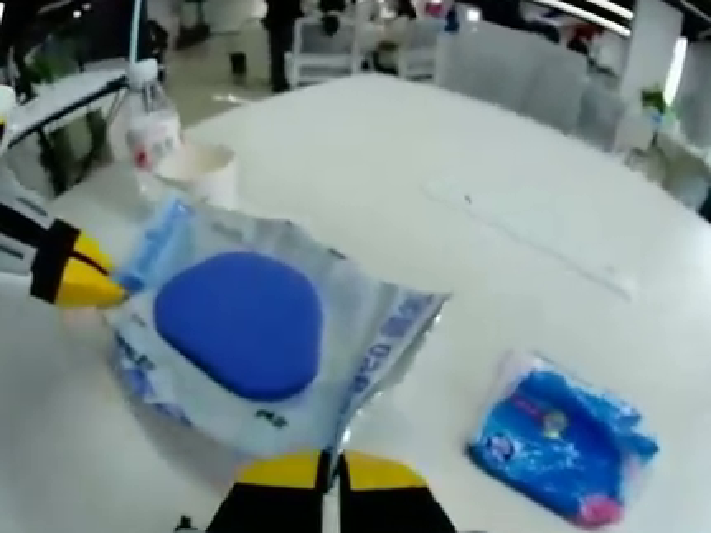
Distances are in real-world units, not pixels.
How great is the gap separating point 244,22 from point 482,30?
4234 millimetres

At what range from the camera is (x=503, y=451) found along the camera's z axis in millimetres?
183

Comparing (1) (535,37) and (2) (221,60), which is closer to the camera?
(1) (535,37)

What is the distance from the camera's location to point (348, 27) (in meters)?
2.11

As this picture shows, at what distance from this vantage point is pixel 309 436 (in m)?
0.13

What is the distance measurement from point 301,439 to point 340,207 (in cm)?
28.5

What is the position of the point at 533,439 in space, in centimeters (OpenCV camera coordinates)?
(11.9, 10.9, 18.6)

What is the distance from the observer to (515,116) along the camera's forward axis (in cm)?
76.8

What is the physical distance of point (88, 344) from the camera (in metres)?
0.22

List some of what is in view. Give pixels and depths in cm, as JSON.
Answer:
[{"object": "small blue pouch", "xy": [558, 436], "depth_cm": 18.4}]

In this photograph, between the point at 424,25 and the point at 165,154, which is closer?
the point at 165,154

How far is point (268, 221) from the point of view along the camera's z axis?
21.6 cm

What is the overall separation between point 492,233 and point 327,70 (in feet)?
7.80

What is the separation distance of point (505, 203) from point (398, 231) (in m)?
0.17

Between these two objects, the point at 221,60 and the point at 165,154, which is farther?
the point at 221,60

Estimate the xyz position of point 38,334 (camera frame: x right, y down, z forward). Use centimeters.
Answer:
(-29.0, 5.5, 21.8)

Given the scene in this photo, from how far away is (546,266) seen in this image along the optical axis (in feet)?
1.09

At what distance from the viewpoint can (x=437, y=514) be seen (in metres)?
0.07
